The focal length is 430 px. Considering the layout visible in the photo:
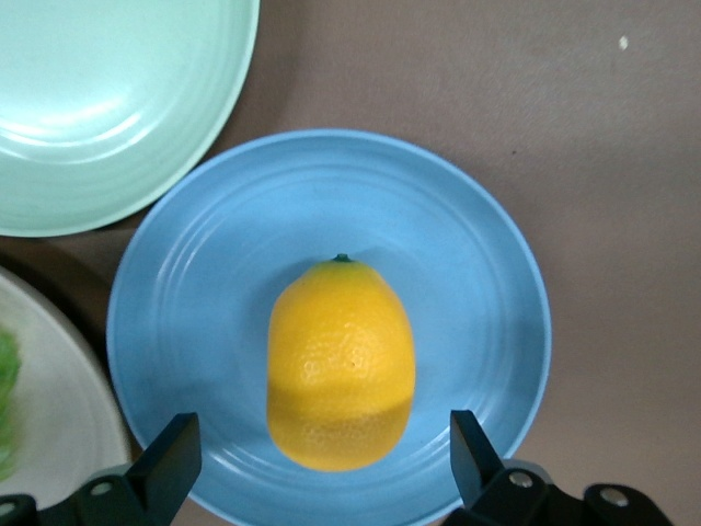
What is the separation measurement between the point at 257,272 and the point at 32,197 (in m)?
0.105

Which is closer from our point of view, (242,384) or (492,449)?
(492,449)

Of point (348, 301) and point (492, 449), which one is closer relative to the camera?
point (492, 449)

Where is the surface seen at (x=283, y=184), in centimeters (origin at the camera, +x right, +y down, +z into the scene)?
(-3.1, -3.5, 18.6)

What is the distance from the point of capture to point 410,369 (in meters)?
0.173

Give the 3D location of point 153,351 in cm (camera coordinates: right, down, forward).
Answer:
(-9.6, 4.2, 20.3)

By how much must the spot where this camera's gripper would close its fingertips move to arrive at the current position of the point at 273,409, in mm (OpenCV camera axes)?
(-21, -2, 6)

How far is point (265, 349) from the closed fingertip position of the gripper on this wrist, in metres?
0.057

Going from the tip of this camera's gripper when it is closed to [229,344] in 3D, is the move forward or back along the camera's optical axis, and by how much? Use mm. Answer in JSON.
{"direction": "forward", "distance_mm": 42}

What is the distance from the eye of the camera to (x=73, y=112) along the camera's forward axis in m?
0.186

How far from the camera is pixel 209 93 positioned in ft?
0.570

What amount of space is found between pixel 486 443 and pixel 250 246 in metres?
0.127

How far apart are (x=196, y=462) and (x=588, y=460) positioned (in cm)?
20.0

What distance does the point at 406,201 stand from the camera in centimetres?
18.8

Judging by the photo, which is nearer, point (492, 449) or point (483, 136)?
point (492, 449)

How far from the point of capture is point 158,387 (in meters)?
0.206

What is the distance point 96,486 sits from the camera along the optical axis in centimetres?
10.3

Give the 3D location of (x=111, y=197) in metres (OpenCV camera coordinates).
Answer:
(-0.106, -0.029, 0.184)

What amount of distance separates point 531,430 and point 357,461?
108mm

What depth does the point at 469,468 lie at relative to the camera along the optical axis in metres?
0.125

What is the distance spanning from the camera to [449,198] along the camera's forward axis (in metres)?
0.184

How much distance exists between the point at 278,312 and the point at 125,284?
0.073m

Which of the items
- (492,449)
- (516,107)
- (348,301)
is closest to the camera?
(492,449)

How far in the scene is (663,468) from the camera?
22.5cm

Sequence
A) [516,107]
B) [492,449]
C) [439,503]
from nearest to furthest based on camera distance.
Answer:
[492,449]
[516,107]
[439,503]

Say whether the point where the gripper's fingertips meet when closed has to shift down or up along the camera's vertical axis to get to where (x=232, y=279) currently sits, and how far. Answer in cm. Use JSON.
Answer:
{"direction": "up", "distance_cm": 5.3}

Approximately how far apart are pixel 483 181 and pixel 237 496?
19.8 cm
